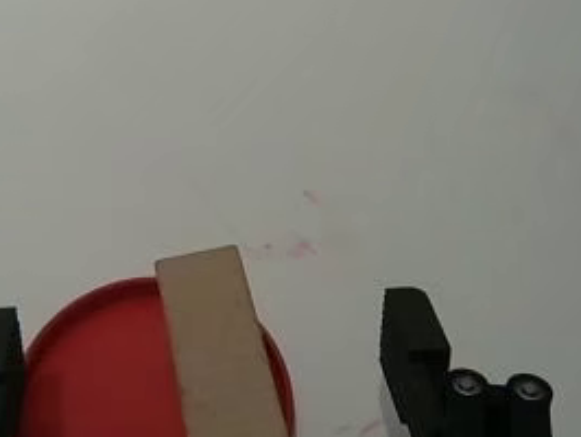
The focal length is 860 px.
the spot at pixel column 289, row 36 z distance from camera (meters) = 0.279
flat red disc position in the image = column 90, row 405
camera range to the spot at pixel column 145, row 132 (meters) = 0.254
